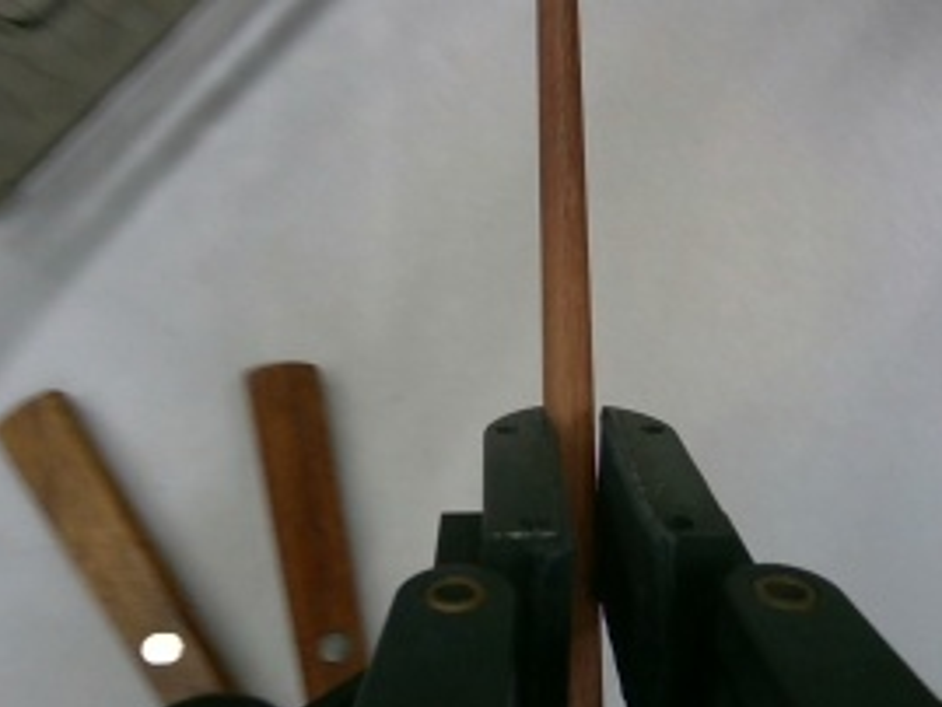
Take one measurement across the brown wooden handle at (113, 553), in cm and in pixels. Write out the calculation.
True size ≈ 1.4 cm
Endpoints: (81, 573), (144, 535)
Size in the image = √((144 - 81)² + (573 - 535)²) = 74 px
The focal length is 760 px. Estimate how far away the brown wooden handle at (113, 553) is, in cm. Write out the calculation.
Depth = focal length · true size / size in the image = 760 · 1.4 / 74 = 14.4 cm
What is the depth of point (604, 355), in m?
0.182
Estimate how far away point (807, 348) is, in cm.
18.7
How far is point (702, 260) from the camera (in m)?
0.189
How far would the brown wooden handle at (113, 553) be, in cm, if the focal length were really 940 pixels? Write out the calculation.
Depth = focal length · true size / size in the image = 940 · 1.4 / 74 = 17.8 cm
